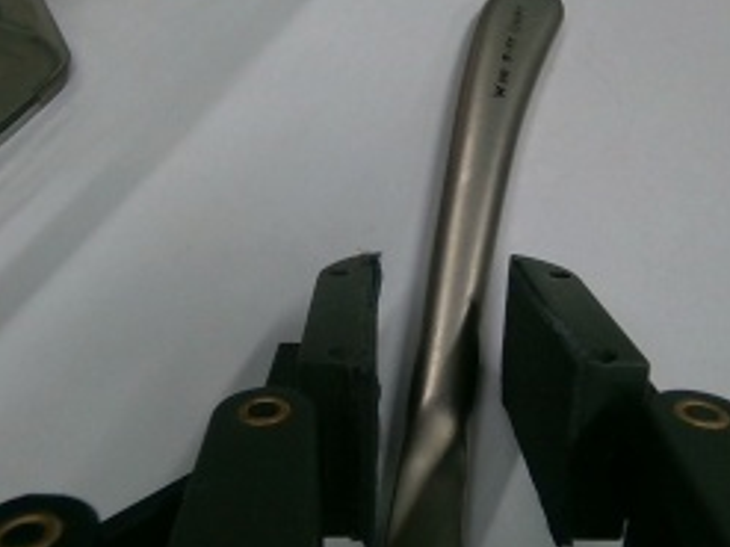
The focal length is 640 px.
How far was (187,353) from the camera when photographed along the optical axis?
0.112m

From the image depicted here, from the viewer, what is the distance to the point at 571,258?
0.391 feet

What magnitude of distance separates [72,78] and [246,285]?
67 millimetres

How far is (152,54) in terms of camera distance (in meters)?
0.145

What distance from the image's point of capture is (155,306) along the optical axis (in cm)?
11.6

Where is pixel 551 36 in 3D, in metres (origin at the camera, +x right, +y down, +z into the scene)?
(0.043, -0.054, 0.145)

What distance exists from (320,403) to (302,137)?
3.01 inches

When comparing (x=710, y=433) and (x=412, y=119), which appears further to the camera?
(x=412, y=119)

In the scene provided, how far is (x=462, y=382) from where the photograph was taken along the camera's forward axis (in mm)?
91

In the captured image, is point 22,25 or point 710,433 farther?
point 22,25

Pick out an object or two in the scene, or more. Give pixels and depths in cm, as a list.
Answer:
- utensil [480,226]: 10.6 cm

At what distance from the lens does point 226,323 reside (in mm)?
115

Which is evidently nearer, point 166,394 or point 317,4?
point 166,394

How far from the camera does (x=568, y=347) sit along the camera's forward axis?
0.071m

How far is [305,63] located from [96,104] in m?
0.046

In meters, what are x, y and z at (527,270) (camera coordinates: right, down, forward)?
(0.023, 0.000, 0.089)

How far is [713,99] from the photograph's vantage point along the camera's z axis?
13.9 cm
